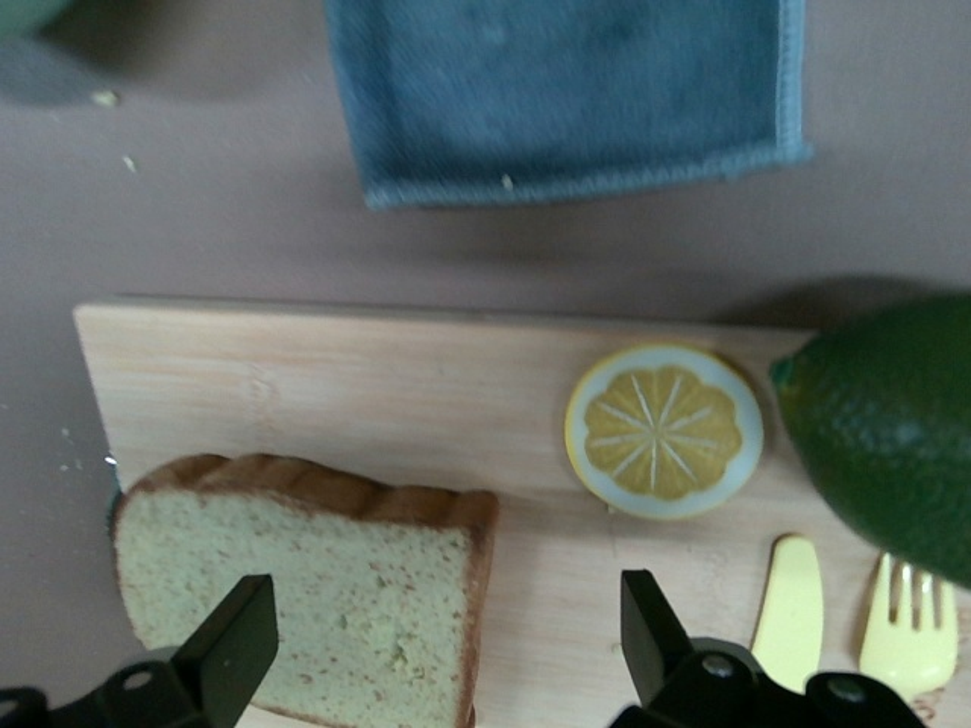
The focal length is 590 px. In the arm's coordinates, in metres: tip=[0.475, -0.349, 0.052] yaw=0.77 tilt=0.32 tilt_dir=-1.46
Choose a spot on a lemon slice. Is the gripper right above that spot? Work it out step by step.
Lemon slice: at (662, 431)
Going straight down, the gripper lands at: (470, 523)
Gap right in the image ≈ 0.057 m
Gap up in the image ≈ 0.032 m
Image right, in the arm's axes = (cos(yaw), sin(yaw)) = (cos(0.77), sin(0.77)) = (0.718, 0.696)
Image up, in the arm's axes = (-sin(yaw), cos(yaw)) = (-0.696, 0.718)
Move = gap right * image right + gap up * image up = 0.057 * (0.718, 0.696) + 0.032 * (-0.696, 0.718) = (0.019, 0.063) m
Goal = tip + move = (0.475, -0.349) + (0.019, 0.063) = (0.494, -0.286) m
Distance to move = sqrt(0.019^2 + 0.063^2) = 0.066 m
Lined up (within 0.02 m)? 0.066 >= 0.02, so no
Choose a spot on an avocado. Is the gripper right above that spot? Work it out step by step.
Avocado: at (894, 433)
Going straight down, the gripper lands at: (470, 523)
Gap right in the image ≈ 0.096 m
Gap up in the image ≈ 0.060 m
Image right, in the arm's axes = (cos(yaw), sin(yaw)) = (cos(0.77), sin(0.77)) = (0.718, 0.696)
Image up, in the arm's axes = (-sin(yaw), cos(yaw)) = (-0.696, 0.718)
Move = gap right * image right + gap up * image up = 0.096 * (0.718, 0.696) + 0.060 * (-0.696, 0.718) = (0.027, 0.110) m
Goal = tip + move = (0.475, -0.349) + (0.027, 0.110) = (0.502, -0.239) m
Distance to move = sqrt(0.027^2 + 0.110^2) = 0.113 m
Lined up (within 0.02 m)? 0.113 >= 0.02, so no
